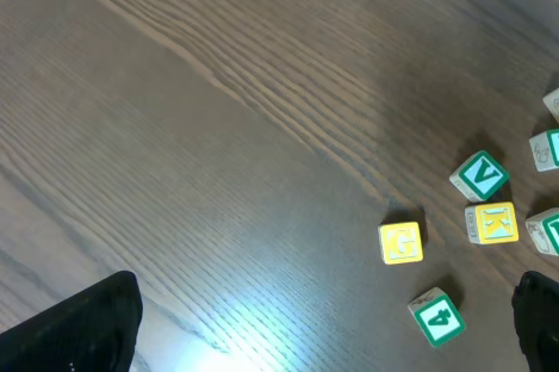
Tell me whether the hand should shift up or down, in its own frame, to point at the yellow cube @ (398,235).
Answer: Down.
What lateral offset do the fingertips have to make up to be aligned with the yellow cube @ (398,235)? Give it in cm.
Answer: Right 6.0 centimetres.
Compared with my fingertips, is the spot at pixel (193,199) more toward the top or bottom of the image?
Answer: Top.
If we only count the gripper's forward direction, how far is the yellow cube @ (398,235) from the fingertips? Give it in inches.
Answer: 7.0 inches.
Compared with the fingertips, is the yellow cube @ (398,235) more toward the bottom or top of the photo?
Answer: Top.
